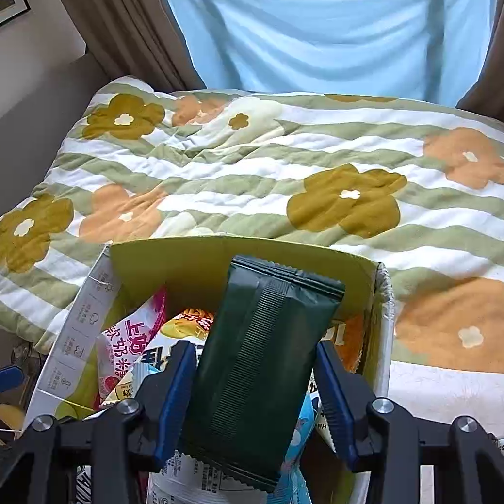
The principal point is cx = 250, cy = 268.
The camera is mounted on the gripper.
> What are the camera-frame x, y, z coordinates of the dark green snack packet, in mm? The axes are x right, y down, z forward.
(3, 38, 115)
